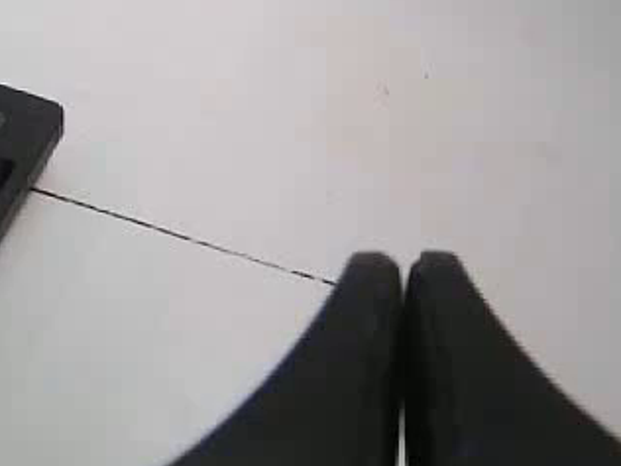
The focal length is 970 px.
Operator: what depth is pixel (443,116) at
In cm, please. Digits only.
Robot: 41.1
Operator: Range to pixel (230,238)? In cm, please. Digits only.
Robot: 33.6
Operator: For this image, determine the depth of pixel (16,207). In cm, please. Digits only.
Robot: 30.8
